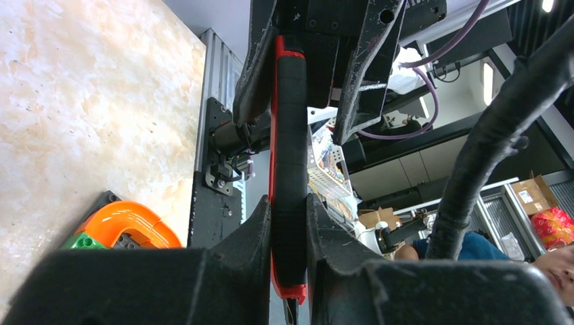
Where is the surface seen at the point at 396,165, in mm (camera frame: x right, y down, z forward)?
(1507, 44, 4188)

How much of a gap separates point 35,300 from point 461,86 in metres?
5.206

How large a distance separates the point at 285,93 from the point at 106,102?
323 millimetres

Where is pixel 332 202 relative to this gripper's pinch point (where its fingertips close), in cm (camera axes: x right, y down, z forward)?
(13.9, 12.0, 86.4)

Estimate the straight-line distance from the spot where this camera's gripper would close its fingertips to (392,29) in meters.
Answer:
0.126

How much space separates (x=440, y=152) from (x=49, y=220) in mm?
4460

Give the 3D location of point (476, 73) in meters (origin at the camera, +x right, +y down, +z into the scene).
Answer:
(2.798, -1.351, 4.395)

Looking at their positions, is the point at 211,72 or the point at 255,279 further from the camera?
the point at 211,72

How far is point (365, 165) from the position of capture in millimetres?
4261

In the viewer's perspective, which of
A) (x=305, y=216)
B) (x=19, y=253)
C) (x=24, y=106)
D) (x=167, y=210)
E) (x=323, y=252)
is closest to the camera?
(x=323, y=252)

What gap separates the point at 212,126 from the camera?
0.546 m

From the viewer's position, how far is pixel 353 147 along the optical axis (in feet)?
13.713

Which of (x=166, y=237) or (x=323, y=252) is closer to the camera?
(x=323, y=252)

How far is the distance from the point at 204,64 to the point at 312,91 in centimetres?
47.8

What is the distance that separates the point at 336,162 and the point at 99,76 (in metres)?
0.794

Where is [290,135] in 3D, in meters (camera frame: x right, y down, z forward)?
(-0.001, -0.013, 0.146)

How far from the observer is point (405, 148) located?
415.4 centimetres

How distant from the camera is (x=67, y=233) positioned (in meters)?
0.282

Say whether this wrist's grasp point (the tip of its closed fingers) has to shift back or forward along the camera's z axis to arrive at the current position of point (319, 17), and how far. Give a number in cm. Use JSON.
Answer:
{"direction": "forward", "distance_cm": 4.5}

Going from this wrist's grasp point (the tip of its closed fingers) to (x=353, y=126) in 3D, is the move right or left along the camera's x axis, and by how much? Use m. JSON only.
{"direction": "right", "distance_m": 0.038}

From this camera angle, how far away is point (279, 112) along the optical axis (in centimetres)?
15.0

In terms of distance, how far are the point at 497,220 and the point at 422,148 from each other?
1280 millimetres

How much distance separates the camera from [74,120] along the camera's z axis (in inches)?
12.81

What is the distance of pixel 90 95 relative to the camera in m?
0.354

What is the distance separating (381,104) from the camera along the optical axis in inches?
7.90

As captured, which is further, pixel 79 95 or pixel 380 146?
pixel 380 146

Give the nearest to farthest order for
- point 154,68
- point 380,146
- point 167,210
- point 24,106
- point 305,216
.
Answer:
point 305,216 < point 24,106 < point 167,210 < point 154,68 < point 380,146
